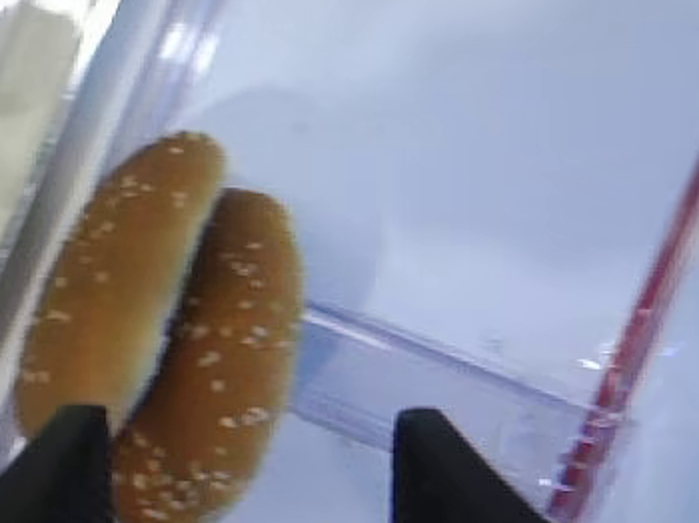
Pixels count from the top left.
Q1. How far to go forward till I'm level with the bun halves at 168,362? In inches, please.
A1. Approx. 3.8in.

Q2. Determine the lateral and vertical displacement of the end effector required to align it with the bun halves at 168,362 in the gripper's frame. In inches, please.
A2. Move the gripper 0.7in left and 1.5in down.

